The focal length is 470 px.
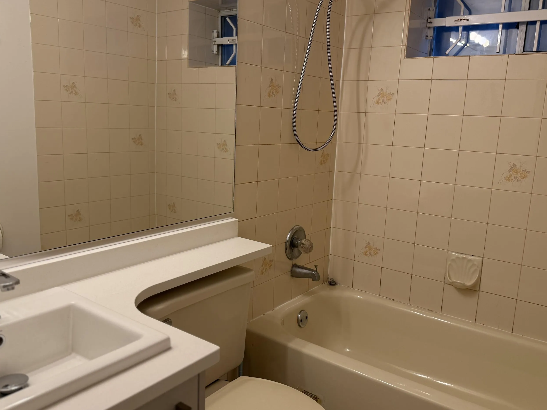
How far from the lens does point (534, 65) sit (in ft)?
6.11

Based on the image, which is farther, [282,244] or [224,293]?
[282,244]

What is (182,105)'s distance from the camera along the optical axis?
156 cm

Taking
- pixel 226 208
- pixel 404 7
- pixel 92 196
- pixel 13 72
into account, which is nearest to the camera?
pixel 13 72

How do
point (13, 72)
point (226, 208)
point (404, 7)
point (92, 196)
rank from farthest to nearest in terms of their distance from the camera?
1. point (404, 7)
2. point (226, 208)
3. point (92, 196)
4. point (13, 72)

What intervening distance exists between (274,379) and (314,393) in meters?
0.18

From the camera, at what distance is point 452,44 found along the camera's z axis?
2217 mm

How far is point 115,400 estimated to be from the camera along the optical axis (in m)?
0.80

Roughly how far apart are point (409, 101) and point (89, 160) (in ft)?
4.80

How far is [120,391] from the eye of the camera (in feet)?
2.72

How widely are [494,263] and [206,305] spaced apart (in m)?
1.31

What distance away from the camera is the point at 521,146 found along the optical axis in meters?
1.93

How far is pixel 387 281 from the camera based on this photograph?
2.35 m

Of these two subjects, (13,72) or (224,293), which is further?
(224,293)

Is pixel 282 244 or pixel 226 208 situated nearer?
pixel 226 208

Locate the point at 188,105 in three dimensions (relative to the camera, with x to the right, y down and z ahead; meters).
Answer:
(-0.29, -0.34, 1.59)

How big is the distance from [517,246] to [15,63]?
194cm

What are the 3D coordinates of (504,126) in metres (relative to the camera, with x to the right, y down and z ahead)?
(0.97, -0.33, 1.96)

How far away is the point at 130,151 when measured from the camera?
1437 millimetres

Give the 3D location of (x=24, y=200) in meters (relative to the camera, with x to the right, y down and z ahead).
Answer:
(-0.63, -0.01, 1.20)

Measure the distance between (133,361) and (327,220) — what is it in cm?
167

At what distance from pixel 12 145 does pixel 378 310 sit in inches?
70.0

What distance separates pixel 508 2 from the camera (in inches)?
82.0
